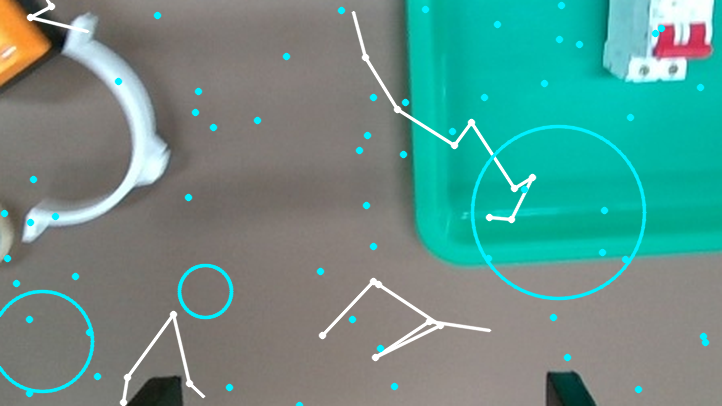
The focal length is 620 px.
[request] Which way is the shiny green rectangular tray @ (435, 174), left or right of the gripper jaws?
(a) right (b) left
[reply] a
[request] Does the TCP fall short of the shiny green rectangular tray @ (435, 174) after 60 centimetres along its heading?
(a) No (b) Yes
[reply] a
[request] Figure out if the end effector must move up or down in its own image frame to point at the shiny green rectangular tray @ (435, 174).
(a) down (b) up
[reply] b
